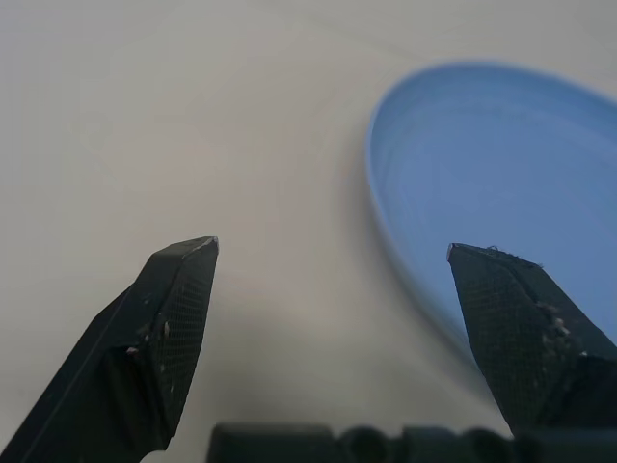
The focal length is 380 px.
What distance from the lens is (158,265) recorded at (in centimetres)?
7.7

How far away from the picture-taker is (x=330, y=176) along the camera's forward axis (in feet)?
0.550

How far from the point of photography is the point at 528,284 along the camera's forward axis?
0.073 m

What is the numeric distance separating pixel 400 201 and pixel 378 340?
6.3 cm

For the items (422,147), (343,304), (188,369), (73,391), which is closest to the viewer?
(73,391)

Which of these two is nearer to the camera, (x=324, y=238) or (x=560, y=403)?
(x=560, y=403)

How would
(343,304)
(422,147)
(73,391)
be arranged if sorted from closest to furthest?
1. (73,391)
2. (343,304)
3. (422,147)

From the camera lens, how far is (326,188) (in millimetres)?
162

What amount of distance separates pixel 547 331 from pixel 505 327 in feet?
0.036

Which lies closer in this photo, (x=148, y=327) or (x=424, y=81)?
(x=148, y=327)

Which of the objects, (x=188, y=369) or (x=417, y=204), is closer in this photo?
(x=188, y=369)

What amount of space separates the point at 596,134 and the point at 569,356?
0.214 m

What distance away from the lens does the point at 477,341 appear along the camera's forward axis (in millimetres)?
88

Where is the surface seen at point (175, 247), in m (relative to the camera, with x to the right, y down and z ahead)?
(-0.031, 0.003, 0.089)

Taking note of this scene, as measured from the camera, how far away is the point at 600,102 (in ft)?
0.719

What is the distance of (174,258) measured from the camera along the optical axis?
79 millimetres

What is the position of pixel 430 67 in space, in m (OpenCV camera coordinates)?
(0.065, -0.088, 0.201)

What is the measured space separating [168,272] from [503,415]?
2.91 inches

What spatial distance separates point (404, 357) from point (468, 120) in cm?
14.1

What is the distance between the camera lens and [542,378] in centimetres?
6.6

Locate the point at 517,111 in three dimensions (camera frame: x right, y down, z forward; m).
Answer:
(0.119, -0.070, 0.215)

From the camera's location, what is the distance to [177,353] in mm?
72
